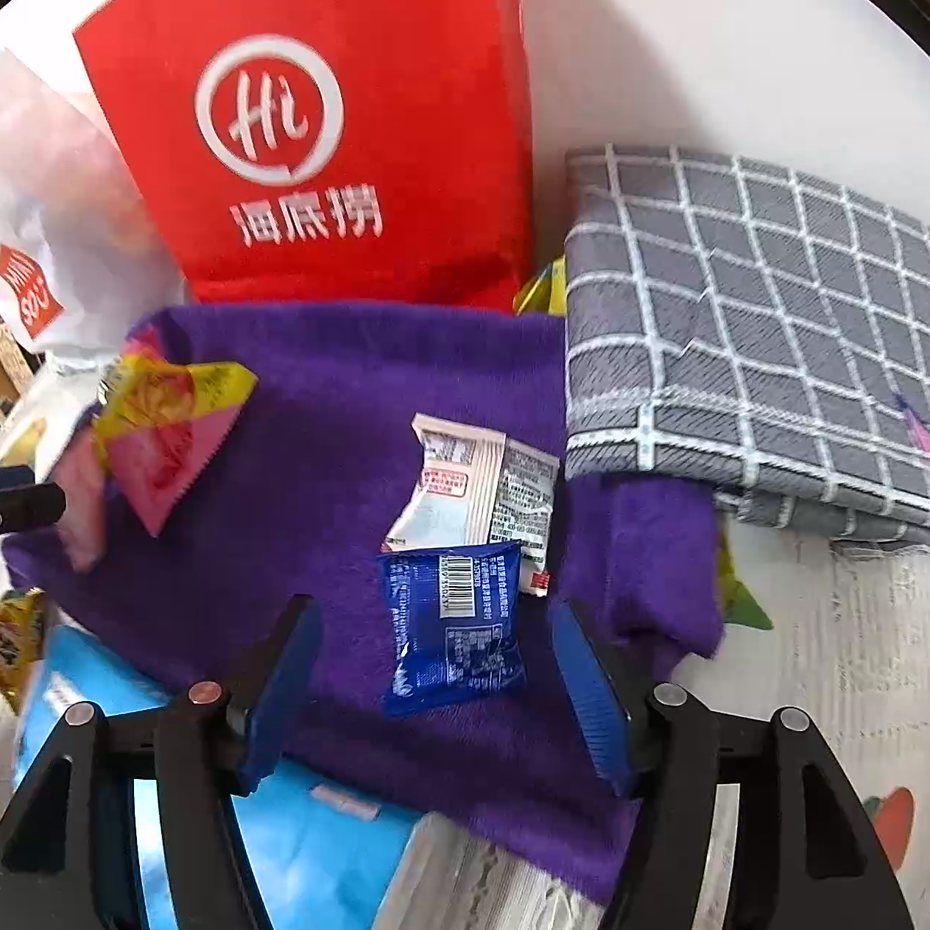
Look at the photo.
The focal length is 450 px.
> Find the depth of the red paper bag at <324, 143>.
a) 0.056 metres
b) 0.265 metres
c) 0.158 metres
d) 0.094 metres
c
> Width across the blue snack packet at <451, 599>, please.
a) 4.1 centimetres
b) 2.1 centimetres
a
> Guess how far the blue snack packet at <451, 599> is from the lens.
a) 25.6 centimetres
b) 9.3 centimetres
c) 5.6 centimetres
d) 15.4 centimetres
d
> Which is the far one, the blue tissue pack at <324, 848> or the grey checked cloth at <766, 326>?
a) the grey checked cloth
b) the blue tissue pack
a
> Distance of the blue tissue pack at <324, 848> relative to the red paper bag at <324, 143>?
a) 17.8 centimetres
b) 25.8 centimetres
b
